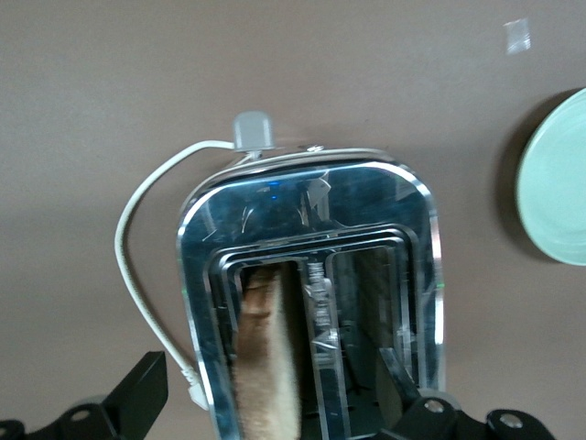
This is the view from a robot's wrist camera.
Would the gripper have to move left or right to meet the pale mint-green plate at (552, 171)?
right
how far is the pale mint-green plate in front of gripper along the direction its pointing
9.0 in
From the end effector's own viewpoint, up or down to point at the pale mint-green plate?
up
